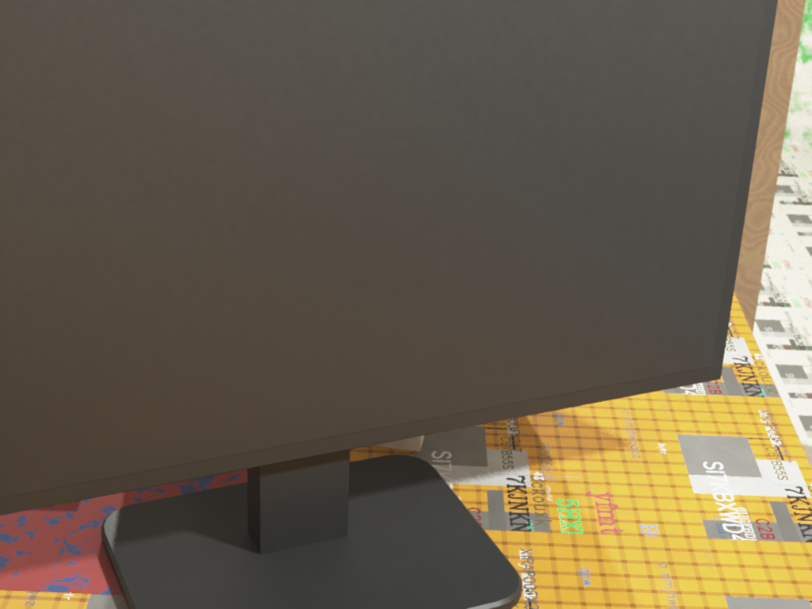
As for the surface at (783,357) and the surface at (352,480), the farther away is the surface at (783,357).
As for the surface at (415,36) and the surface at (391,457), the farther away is the surface at (391,457).
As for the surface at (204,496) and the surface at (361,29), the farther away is the surface at (204,496).
